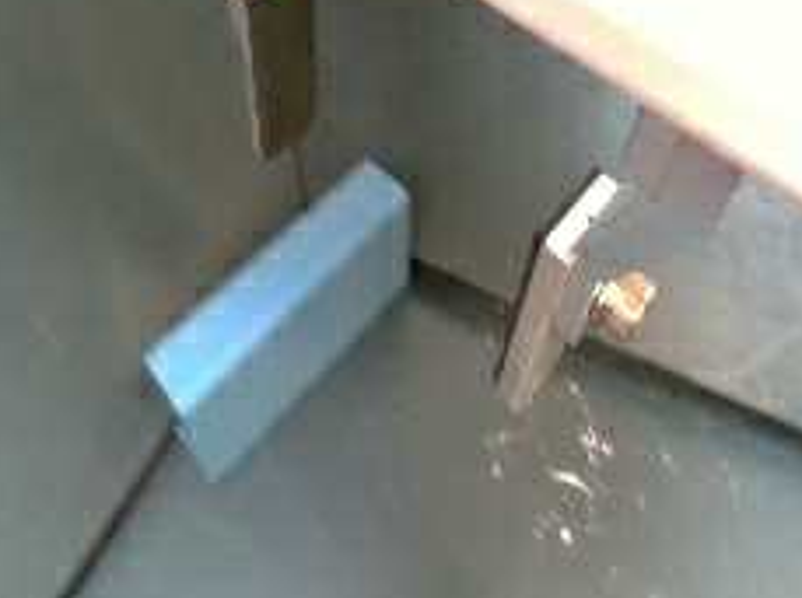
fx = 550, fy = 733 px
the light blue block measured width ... 0.04 m
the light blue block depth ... 0.17 m
